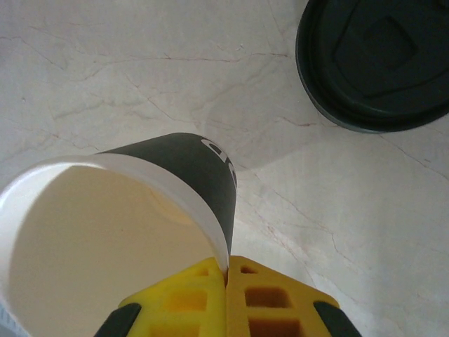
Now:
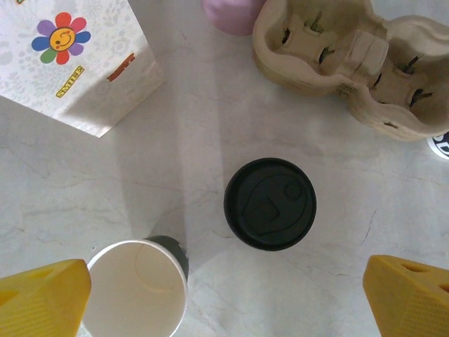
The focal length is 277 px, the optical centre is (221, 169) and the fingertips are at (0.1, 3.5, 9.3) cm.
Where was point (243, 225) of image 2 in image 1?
[333, 81]
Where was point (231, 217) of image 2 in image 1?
[308, 67]
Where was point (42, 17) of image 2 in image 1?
out of view
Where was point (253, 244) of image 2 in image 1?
[354, 120]
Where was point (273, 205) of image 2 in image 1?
[402, 30]
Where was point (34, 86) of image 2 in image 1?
out of view
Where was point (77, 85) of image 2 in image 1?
out of view
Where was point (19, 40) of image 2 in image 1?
out of view
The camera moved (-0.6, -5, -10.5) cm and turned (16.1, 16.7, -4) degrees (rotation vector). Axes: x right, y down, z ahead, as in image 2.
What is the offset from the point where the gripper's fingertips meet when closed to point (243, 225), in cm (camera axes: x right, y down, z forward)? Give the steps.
Match in image 1: (333, 81)
Lens distortion: small
Without the rotation = (333, 81) rotated by (-16.1, -16.7, 4) degrees = (246, 170)
Parallax in y = 170 - 225 = -55 px
Pixels from centre = 170 - 169 = 1 px
Depth = (focal length * move down - pixels from centre * move ahead) / parallax = (277 * (-5) - 1 * (-10.5)) / (-55) = (-1385 - (-10.5)) / (-55) = -1374.5 / (-55) = 25.0 cm
Right of the camera = (x - centre x) * depth / focal length = (243 - 221) * 25.0 / 277 = 2.0 cm
Down from the camera = (y - centre y) * depth / focal length = (225 - 169) * 25.0 / 277 = 5.1 cm
From the fingertips = (right, down, depth) - fingertips = (2.0, 5.1, 25.0) - (0.1, 3.5, 9.3) = (1.9, 1.6, 15.7) cm
If I closed now, would that point be between the fingertips? no
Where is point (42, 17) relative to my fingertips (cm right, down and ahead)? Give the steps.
Match in image 1: out of view, so can't triangulate
Estimated depth ≈ 16.6 cm
Right of the camera ≈ -10.9 cm
Down from the camera ≈ -9.3 cm
From the fingertips = (right, down, depth) - fingertips = (-10.9, -9.3, 16.6) - (0.1, 3.5, 9.3) = (-11.0, -12.8, 7.3) cm
If I closed now, would that point be between the fingertips? no
